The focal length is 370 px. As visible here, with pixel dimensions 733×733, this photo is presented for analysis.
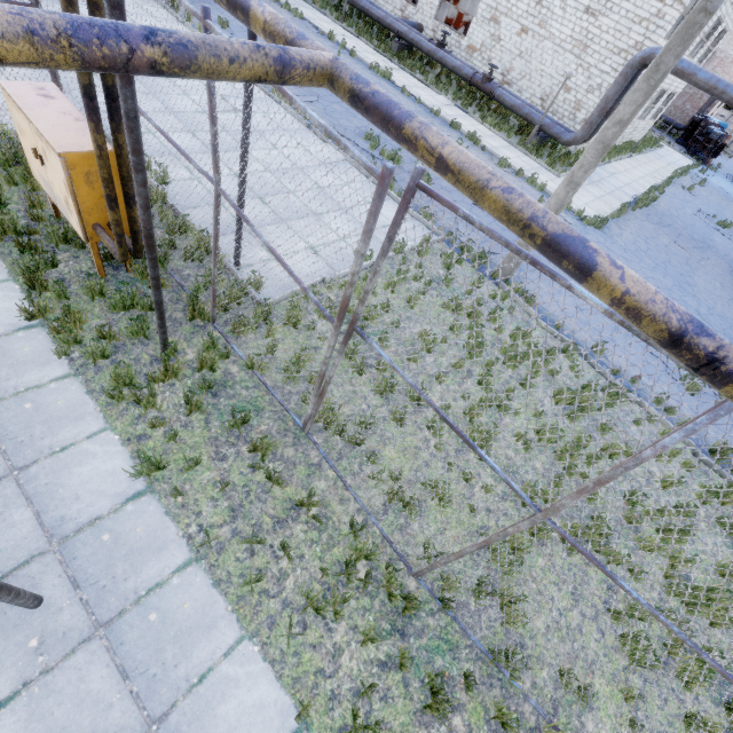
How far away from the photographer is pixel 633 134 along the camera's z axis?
30.5 metres

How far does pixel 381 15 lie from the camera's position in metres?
22.7

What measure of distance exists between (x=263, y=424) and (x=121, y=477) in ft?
5.93

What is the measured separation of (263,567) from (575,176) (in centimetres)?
952

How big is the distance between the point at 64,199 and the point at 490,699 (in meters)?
8.46

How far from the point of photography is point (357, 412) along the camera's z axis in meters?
6.06

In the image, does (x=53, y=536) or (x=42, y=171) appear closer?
(x=53, y=536)

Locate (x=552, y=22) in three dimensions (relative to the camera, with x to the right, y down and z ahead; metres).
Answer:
(10.57, -19.54, 20.81)

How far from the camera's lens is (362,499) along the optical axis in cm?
521

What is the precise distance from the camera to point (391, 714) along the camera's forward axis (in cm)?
392

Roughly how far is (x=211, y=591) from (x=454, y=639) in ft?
9.76

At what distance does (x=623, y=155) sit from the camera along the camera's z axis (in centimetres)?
2720

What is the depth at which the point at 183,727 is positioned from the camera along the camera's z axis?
11.1 feet

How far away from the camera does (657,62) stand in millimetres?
6586

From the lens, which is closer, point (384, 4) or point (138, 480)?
point (138, 480)

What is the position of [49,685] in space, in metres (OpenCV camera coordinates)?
(-2.83, 2.85, 3.28)

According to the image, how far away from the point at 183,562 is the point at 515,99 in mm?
25193

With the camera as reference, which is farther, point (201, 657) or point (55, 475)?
point (55, 475)

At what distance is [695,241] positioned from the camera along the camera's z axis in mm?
19375

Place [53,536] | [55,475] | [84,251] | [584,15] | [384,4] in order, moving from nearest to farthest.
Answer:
1. [53,536]
2. [55,475]
3. [84,251]
4. [584,15]
5. [384,4]

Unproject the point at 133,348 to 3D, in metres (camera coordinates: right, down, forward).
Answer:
(-3.47, -0.26, 5.46)

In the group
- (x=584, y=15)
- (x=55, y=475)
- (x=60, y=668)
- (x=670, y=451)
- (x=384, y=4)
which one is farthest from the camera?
(x=384, y=4)

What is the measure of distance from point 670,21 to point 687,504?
79.3 feet
